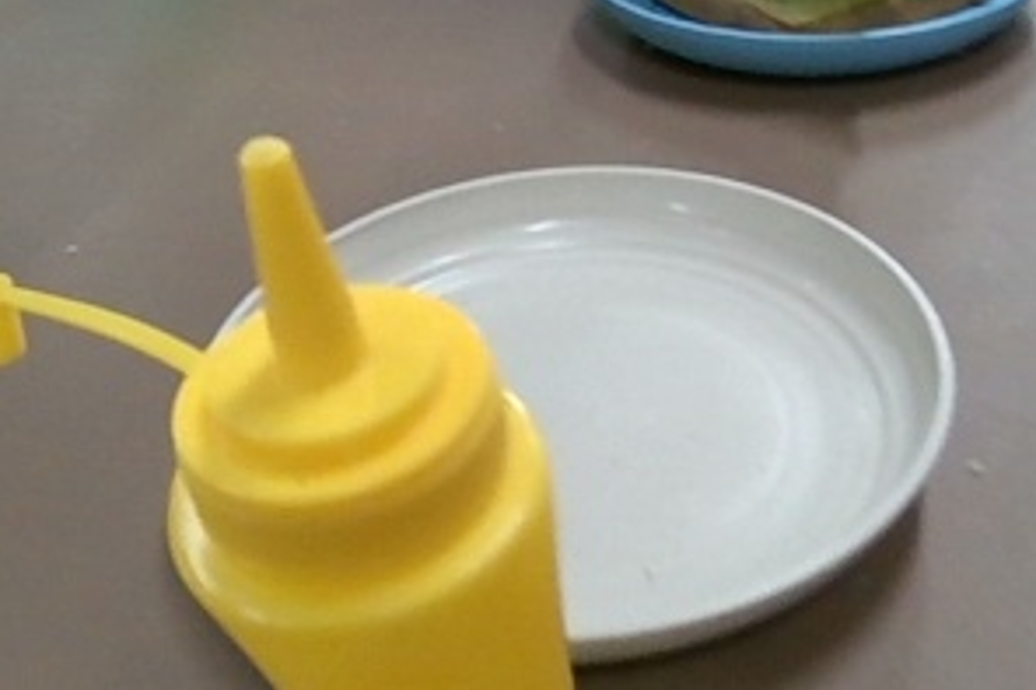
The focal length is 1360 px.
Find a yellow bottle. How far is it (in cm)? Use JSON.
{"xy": [362, 506], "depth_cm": 14.2}
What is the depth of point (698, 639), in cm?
28.9
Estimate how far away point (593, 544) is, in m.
0.33
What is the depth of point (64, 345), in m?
0.43
